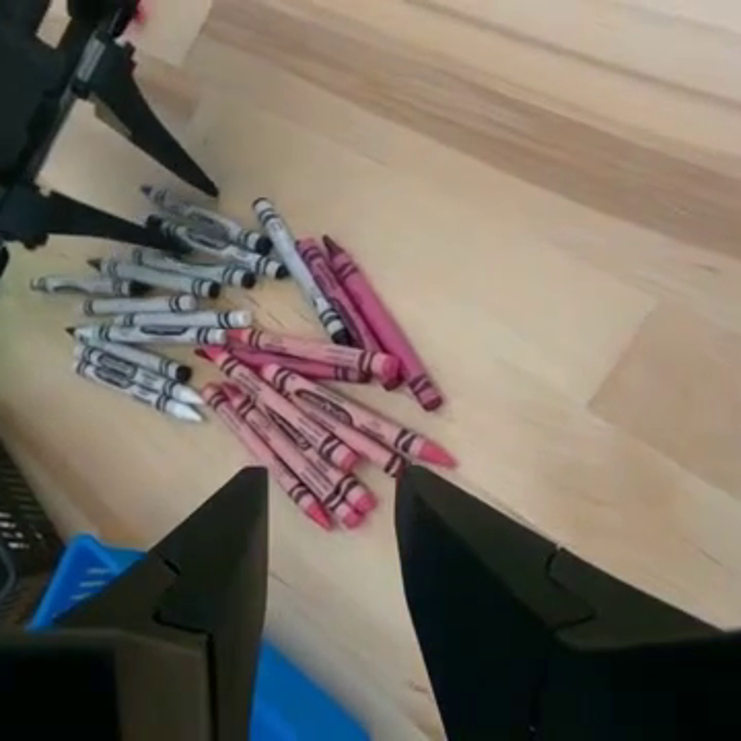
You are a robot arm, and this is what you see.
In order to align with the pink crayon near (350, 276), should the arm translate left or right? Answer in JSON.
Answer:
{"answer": "right"}
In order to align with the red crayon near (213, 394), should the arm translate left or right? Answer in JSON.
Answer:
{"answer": "left"}
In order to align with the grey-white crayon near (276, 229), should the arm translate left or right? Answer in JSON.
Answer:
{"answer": "left"}
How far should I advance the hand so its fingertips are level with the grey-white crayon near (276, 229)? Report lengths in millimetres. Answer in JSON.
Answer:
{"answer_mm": 220}
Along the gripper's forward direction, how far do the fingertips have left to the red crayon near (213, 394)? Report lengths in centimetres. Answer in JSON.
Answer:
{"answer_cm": 19.9}
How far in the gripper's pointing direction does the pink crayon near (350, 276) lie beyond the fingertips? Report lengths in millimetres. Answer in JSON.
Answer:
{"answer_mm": 191}
